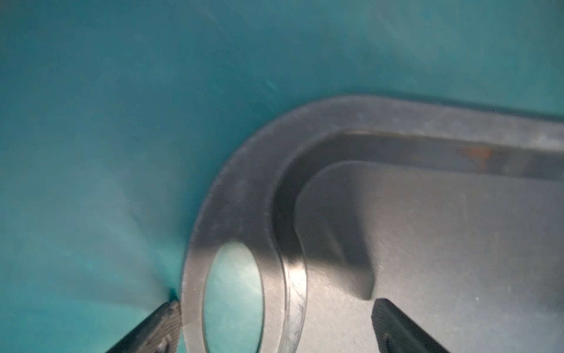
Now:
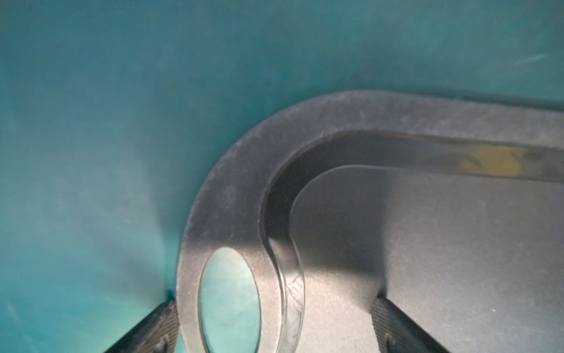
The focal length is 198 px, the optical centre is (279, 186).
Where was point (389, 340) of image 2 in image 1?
on the gripper
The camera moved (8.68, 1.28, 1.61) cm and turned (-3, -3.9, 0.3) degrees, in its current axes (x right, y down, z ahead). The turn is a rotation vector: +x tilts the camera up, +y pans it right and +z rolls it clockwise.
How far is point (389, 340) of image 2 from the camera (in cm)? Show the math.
Same point in image 1: it moves with the camera, so can't triangulate
Estimated depth ≈ 8.0 cm
